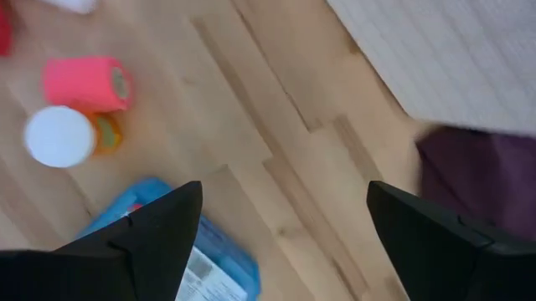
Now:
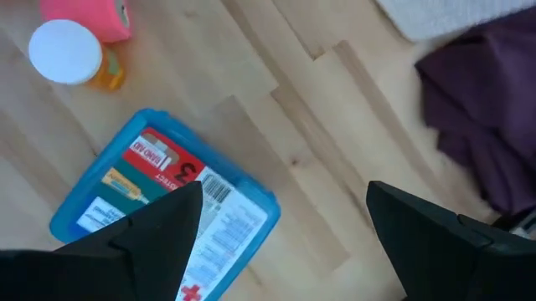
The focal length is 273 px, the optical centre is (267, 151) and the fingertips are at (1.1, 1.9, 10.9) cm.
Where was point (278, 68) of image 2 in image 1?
[273, 138]
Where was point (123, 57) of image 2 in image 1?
[120, 121]
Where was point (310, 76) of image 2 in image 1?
[305, 148]
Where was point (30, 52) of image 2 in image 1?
[29, 140]
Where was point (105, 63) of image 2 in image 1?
[99, 140]
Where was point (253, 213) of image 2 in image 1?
[234, 292]
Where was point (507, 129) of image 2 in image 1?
[505, 221]
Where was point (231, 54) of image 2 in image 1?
[227, 123]
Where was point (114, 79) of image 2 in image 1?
[109, 147]
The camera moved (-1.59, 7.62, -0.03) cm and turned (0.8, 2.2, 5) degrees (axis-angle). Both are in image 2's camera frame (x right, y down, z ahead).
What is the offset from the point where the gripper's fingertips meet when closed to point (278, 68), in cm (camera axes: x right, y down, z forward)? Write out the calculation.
In image 1: (273, 138)
Lens distortion: small
Corrected for the turn = (273, 138) rotated by (-0.8, -2.2, -5) degrees = (262, 142)
Disparity in y = 142 - 68 = 74 px
Pixels from centre = 142 - 151 = -9 px
Depth = (focal length · move down - pixels from centre · move ahead) / disparity = (273 · 7.62 - (-9) · (-0.03)) / 74 = (2080.26 - 0.27) / 74 = 2079.99 / 74 = 28.1 cm
Right of the camera = (x - centre x) · depth / focal length = (278 - 267) · 28.1 / 273 = 1.1 cm
Down from the camera = (y - centre y) · depth / focal length = (68 - 151) · 28.1 / 273 = -8.5 cm
From the fingertips = (right, down, depth) - fingertips = (1.1, -8.5, 28.1) - (1.1, 1.9, 10.9) = (0.0, -10.4, 17.2) cm
Between the fingers? no
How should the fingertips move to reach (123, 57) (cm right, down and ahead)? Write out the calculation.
In image 1: (120, 121)
Lens distortion: small
Corrected for the turn = (120, 121) rotated by (-0.8, -2.2, -5) degrees = (104, 138)
Disparity in y = 138 - 57 = 81 px
Pixels from centre = 138 - 151 = -13 px
Depth = (focal length · move down - pixels from centre · move ahead) / disparity = (273 · 7.62 - (-13) · (-0.03)) / 81 = (2080.26 - 0.39) / 81 = 2079.87 / 81 = 25.7 cm
Right of the camera ≈ -13.7 cm
Down from the camera ≈ -8.9 cm
From the fingertips = (right, down, depth) - fingertips = (-13.7, -8.9, 25.7) - (1.1, 1.9, 10.9) = (-14.8, -10.8, 14.8) cm
Between the fingers? no
